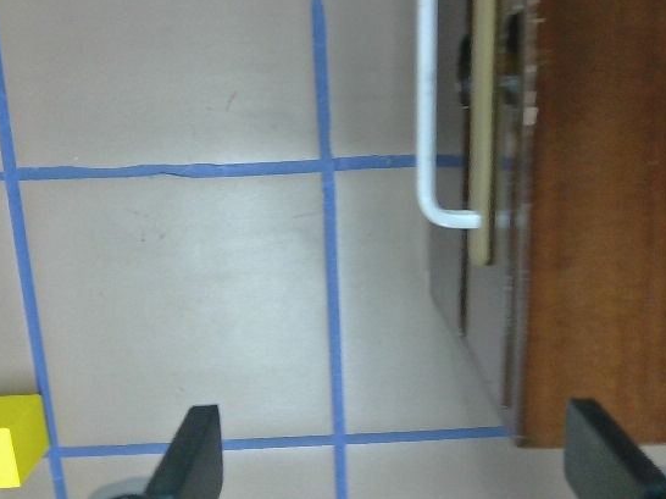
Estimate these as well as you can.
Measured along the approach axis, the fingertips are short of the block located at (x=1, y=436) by 245 millimetres.
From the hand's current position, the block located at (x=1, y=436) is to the left.
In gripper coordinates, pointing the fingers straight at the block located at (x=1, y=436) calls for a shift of 271 millimetres left and 139 millimetres down.
